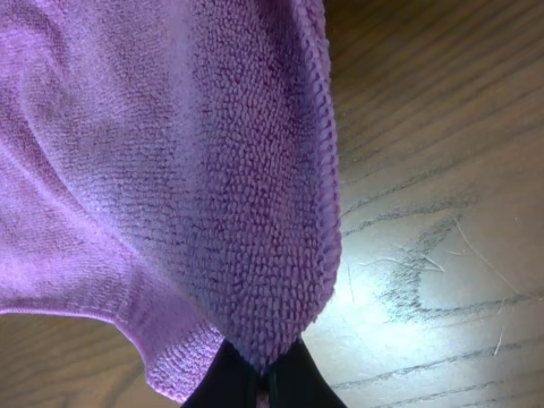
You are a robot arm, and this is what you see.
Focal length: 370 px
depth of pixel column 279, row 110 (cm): 10.6
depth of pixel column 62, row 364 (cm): 25.2
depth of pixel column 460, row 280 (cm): 16.7
